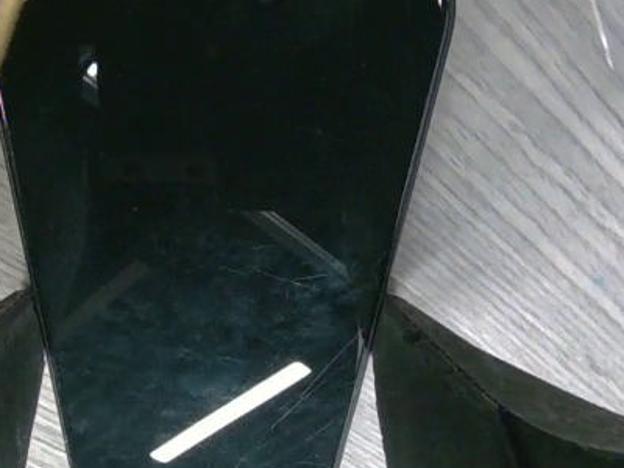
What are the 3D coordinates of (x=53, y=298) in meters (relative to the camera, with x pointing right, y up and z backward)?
(-0.053, -0.013, -0.134)

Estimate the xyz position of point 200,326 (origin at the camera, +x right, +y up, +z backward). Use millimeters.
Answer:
(-24, -20, -143)

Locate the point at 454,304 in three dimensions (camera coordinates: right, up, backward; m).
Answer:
(0.031, -0.016, -0.156)

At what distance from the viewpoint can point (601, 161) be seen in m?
0.136

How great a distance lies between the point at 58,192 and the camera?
0.389ft

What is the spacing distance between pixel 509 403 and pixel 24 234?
0.295 ft

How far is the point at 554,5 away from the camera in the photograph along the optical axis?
0.115 m

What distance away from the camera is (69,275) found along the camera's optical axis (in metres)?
0.130

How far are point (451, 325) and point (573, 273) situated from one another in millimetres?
28

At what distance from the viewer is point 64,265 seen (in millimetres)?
129

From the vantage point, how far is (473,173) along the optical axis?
0.134m

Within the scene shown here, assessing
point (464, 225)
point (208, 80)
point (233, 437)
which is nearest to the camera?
point (208, 80)

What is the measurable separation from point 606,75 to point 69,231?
0.329 feet

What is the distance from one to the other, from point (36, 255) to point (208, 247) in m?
0.034

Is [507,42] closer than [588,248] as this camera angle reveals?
Yes

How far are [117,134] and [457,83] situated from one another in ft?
0.196

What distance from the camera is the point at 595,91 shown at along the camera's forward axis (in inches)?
4.96

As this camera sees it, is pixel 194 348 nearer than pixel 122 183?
No

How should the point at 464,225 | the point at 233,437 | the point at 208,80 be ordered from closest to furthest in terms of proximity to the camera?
the point at 208,80
the point at 464,225
the point at 233,437

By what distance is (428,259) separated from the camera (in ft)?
0.482

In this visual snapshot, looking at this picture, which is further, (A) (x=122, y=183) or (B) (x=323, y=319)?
(B) (x=323, y=319)

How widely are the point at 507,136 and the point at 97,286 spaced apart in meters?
0.084

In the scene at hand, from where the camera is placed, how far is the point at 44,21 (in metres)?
0.100
